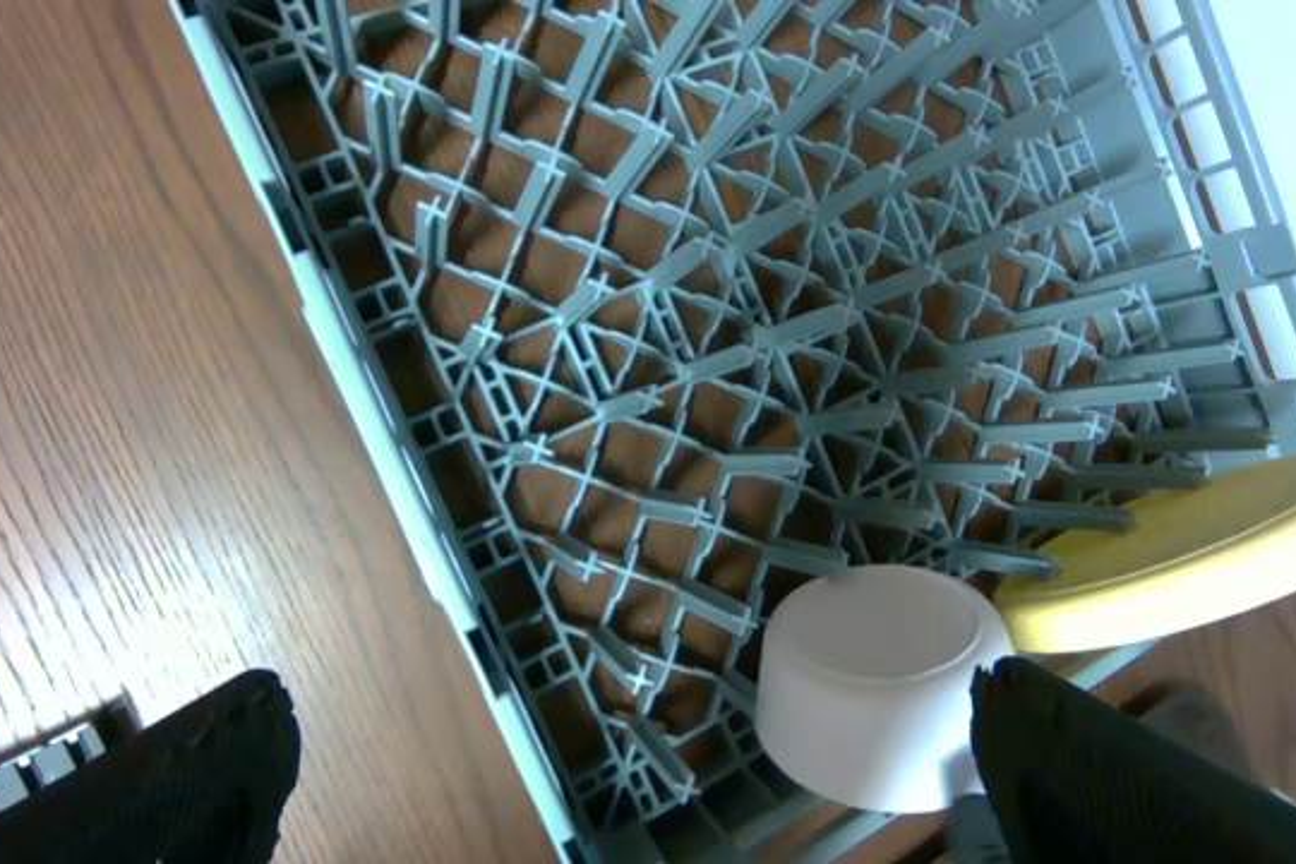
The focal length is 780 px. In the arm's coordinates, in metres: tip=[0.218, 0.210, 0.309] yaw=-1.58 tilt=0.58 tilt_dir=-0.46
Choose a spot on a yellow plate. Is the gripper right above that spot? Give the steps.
Yellow plate: at (1237, 541)
Going straight down, the gripper lands at: (455, 537)
Gap right in the picture ≈ 0.309 m
Gap up in the picture ≈ 0.004 m
Picture right, in the arm's axes = (cos(yaw), sin(yaw)) = (cos(-1.58), sin(-1.58)) = (-0.009, -1.000)
Picture up, in the arm's axes = (-sin(yaw), cos(yaw)) = (1.000, -0.009)
Move = gap right × picture right + gap up × picture up = 0.309 × (-0.009, -1.000) + 0.004 × (1.000, -0.009) = (0.001, -0.309) m
Goal = tip + move = (0.218, 0.210) + (0.001, -0.309) = (0.219, -0.099) m
Length of the move = √(0.001² + (-0.309)²) = 0.309 m
Lined up (within 0.02 m)? 0.309 ≥ 0.02, so no
